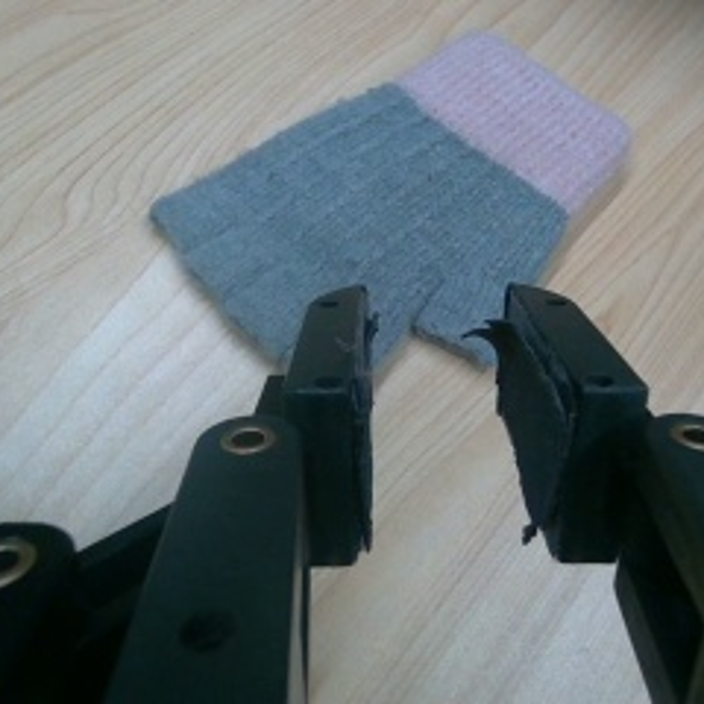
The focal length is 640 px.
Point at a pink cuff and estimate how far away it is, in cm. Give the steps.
Pixel: (491, 95)
Endpoints: (439, 56), (609, 176)
Apparent span = √((609 - 439)² + (176 - 56)²) = 208 px
Actual span ≈ 7.7 cm
Depth = focal length · actual span / apparent span = 640 · 7.7 / 208 = 23.7 cm
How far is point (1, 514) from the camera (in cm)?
16.1
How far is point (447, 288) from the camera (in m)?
0.201
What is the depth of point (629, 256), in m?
0.226
